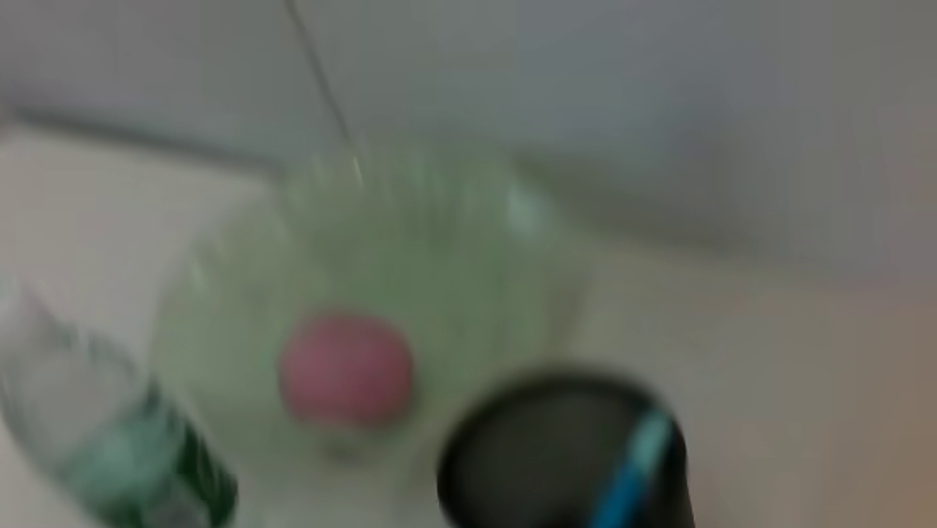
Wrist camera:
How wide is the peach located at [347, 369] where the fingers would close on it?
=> The true width of the peach located at [347, 369] is 6.3 cm.
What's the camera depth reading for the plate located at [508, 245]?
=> The plate located at [508, 245] lies at roughly 50.7 cm from the camera.
